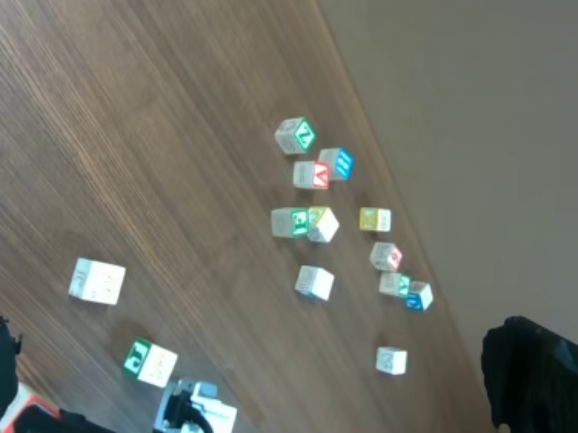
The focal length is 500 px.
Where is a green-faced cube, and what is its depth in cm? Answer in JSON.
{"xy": [294, 134], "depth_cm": 54.9}
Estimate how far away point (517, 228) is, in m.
0.652
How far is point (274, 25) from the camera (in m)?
0.573
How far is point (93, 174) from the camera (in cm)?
41.8
